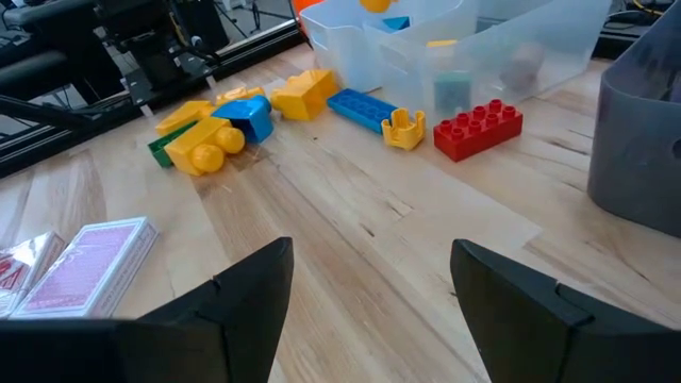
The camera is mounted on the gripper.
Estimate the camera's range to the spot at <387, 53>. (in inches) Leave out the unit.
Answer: 12.7
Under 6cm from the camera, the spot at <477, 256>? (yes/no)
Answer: no
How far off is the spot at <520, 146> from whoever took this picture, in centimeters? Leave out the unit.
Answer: 27.7
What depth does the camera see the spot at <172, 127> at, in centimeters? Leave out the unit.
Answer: 40.1
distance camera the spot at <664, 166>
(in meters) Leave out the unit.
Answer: 0.170
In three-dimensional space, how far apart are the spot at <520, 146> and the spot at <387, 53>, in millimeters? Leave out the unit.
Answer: 144
